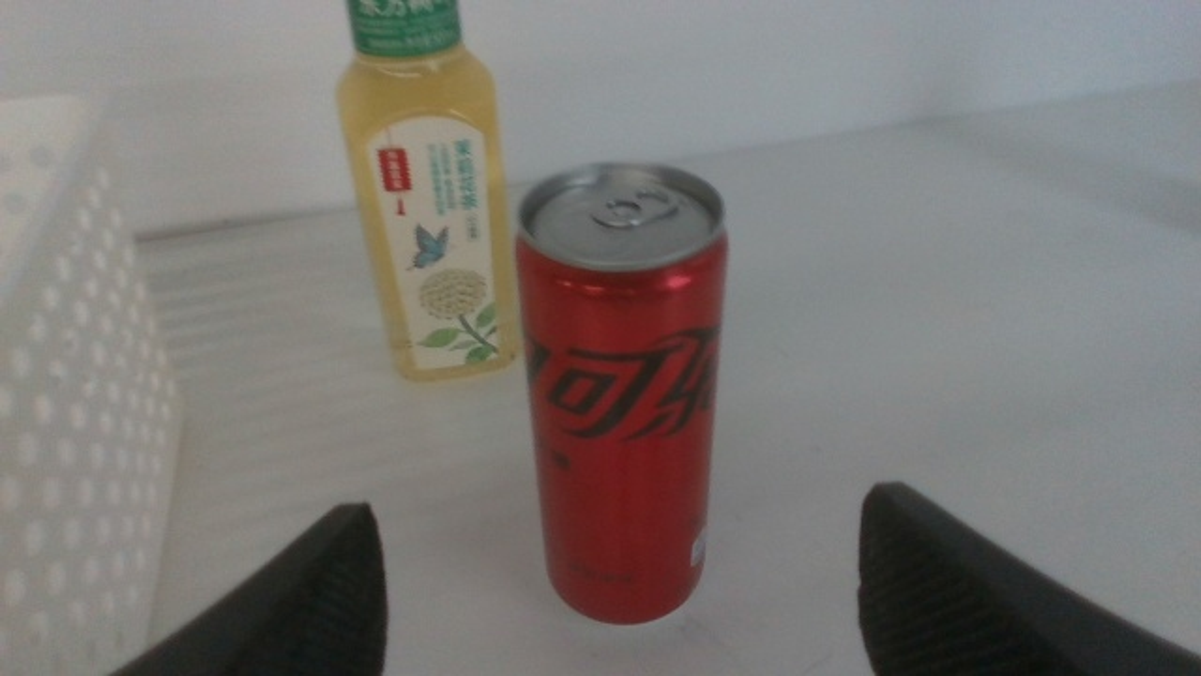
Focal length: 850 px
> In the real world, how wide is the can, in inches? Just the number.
2.1
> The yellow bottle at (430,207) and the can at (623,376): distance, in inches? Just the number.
6.1
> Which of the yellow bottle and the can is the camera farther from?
yellow bottle
